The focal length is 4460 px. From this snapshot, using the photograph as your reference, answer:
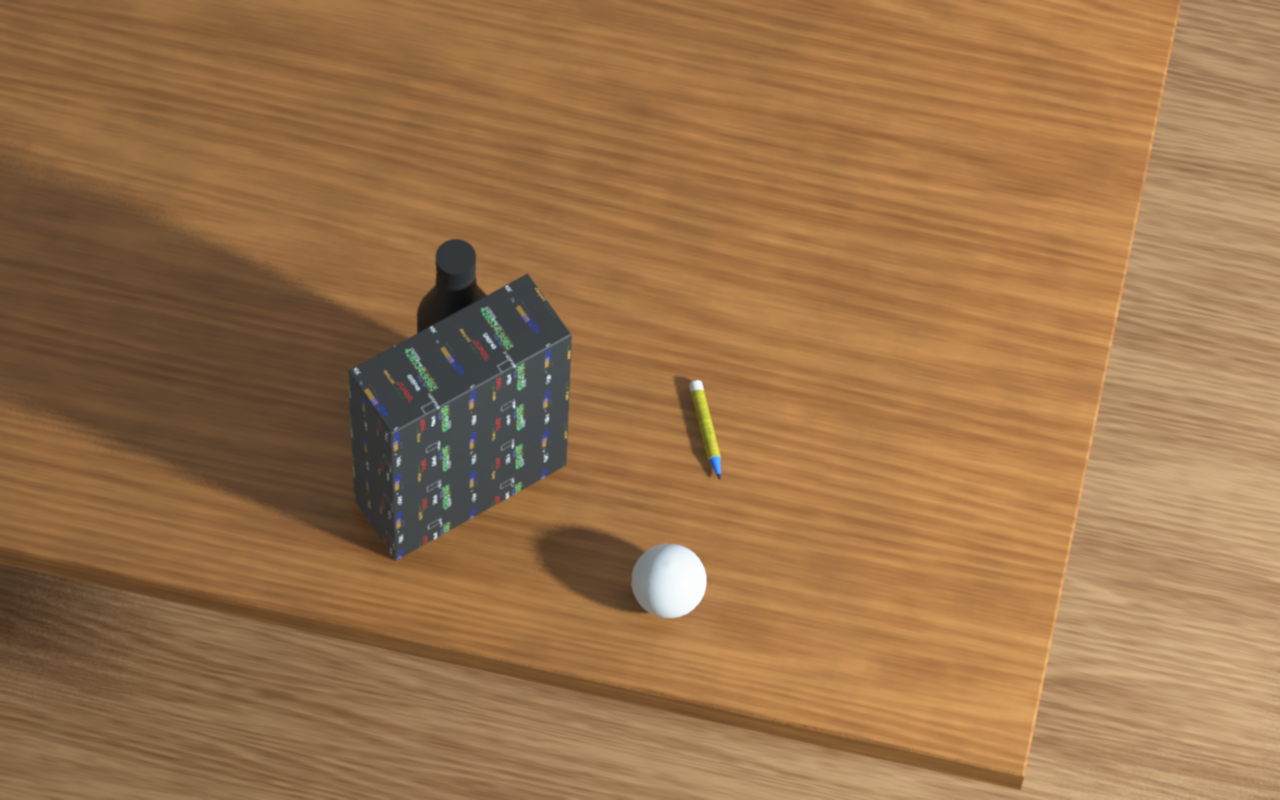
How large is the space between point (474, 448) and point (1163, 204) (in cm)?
121.0

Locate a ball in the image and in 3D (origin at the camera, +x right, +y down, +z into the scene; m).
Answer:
(668, 580), at (0.022, 0.136, 3.370)

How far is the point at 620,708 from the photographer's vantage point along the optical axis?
13.397 ft

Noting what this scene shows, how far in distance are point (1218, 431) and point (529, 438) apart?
1.058 m

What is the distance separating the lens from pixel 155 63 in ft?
11.906

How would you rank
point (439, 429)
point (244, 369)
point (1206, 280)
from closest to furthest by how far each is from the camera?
point (439, 429), point (244, 369), point (1206, 280)

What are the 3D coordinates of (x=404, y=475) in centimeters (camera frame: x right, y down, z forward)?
(-17.5, 5.6, 331.1)

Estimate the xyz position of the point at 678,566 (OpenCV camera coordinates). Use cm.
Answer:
(2.9, 12.6, 337.4)

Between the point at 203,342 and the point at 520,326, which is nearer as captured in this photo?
the point at 520,326

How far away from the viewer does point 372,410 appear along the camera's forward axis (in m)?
3.254

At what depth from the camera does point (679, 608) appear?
3.380 m

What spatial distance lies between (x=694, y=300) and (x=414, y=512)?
0.318 meters

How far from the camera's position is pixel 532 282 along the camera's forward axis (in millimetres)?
3300

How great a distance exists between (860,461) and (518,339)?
345mm

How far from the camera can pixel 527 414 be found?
3351 millimetres

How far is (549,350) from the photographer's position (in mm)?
3281

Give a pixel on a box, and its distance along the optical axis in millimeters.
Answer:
(460, 416), 3284 millimeters

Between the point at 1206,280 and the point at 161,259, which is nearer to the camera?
the point at 161,259

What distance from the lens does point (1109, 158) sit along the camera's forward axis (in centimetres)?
361.7
